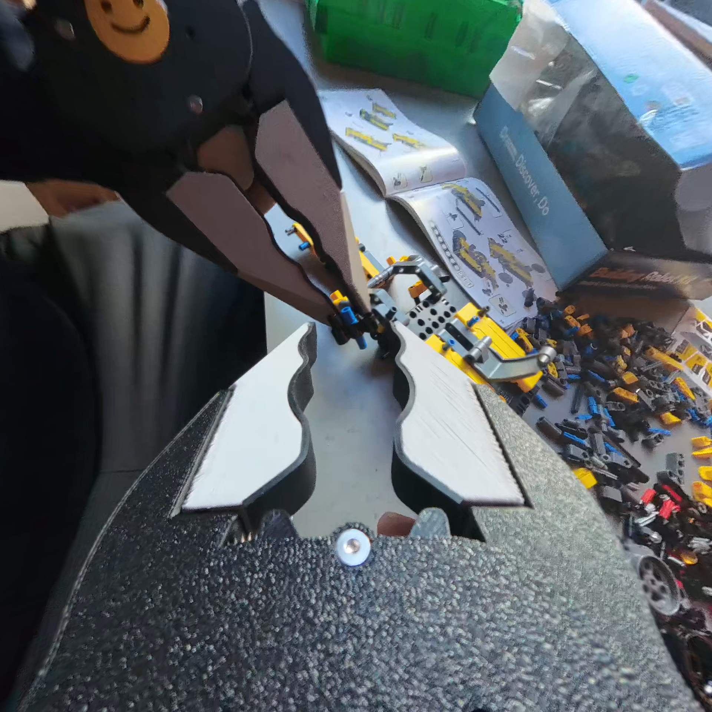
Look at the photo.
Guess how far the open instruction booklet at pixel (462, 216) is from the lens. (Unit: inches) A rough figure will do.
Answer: 12
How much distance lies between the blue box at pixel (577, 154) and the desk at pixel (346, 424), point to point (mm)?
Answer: 338
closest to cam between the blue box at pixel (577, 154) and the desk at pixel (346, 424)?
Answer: desk
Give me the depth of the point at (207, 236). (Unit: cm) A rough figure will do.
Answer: 13
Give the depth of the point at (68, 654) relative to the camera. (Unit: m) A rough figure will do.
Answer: 0.04
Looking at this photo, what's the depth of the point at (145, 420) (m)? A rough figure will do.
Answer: 0.23
